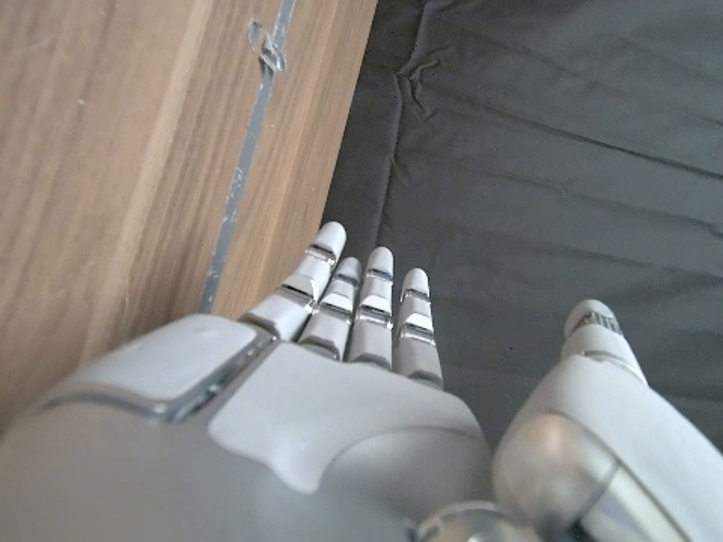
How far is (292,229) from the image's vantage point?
38.4 cm

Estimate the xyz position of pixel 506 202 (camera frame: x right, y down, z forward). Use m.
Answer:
(0.234, -0.102, 0.508)

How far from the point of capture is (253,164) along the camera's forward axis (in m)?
0.27

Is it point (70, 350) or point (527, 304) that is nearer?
point (70, 350)

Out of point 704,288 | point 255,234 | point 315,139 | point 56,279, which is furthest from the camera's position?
point 704,288

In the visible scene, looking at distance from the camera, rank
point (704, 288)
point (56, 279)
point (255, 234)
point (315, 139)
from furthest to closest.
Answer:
point (704, 288) → point (315, 139) → point (255, 234) → point (56, 279)

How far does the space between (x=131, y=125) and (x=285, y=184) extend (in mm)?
180

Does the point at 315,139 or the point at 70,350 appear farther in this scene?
the point at 315,139

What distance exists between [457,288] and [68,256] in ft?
1.45

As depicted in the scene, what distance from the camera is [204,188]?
0.21m

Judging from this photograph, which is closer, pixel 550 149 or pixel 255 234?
pixel 255 234

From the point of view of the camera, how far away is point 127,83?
0.15 m

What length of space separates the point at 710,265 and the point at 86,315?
786mm

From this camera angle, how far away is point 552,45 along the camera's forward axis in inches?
20.57

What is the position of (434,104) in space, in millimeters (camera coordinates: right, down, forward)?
(118, -242, 522)

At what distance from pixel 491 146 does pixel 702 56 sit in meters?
0.42

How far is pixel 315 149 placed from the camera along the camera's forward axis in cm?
39.8

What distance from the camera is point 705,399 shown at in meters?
0.48

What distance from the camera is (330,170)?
490 millimetres

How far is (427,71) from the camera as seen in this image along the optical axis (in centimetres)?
52.5

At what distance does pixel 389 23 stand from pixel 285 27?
34.5 cm

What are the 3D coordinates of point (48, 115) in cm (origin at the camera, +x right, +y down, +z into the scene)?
(-9.7, -4.5, 12.6)

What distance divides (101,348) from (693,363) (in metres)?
0.76
